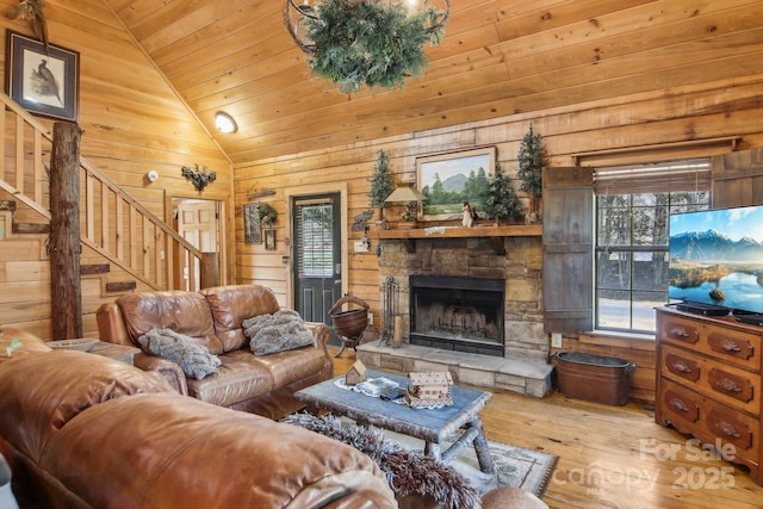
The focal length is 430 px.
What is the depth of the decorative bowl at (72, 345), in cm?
266.8
